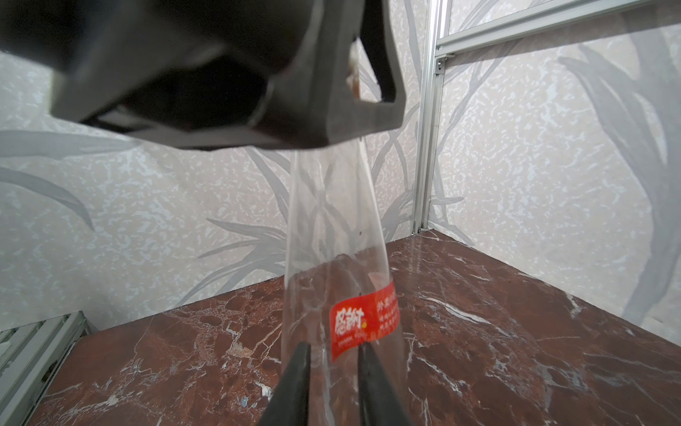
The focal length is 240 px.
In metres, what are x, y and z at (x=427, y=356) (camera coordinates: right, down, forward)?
(0.118, 0.164, 0.296)

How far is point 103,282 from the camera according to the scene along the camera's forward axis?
0.40m

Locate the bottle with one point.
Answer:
(331, 240)

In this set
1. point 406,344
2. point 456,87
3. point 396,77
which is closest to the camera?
point 396,77

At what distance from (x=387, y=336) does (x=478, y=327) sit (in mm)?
319

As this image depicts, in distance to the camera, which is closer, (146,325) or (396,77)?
(396,77)

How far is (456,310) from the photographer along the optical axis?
1.197 feet

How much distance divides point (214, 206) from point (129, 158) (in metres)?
0.14

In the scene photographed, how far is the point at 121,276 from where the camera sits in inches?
16.02

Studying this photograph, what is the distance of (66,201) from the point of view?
352 millimetres

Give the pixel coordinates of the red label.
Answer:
(363, 321)

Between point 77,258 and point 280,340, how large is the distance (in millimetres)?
346

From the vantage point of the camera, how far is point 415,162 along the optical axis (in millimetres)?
617

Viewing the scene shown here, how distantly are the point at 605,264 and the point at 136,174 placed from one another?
29.08 inches

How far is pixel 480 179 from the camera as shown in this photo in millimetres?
513

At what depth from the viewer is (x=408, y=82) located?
546 mm

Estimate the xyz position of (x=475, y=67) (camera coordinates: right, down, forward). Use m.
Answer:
(0.289, -0.277, 0.483)

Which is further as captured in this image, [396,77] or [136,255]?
[136,255]

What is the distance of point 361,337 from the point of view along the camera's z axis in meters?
0.09
